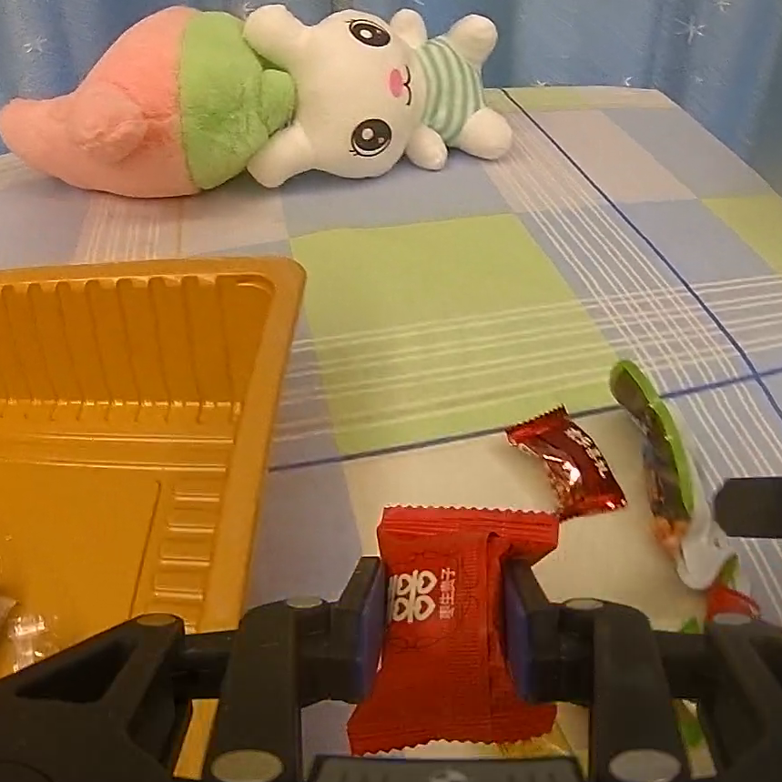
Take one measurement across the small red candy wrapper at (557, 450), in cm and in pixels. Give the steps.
Actual size: about 5.1 cm
Endpoints: (536, 417), (598, 512)
Size in pixels = sqrt((598 - 536)^2 + (512 - 417)^2) = 113 px
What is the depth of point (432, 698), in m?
0.134
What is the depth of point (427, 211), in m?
0.434
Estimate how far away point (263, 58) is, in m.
0.406
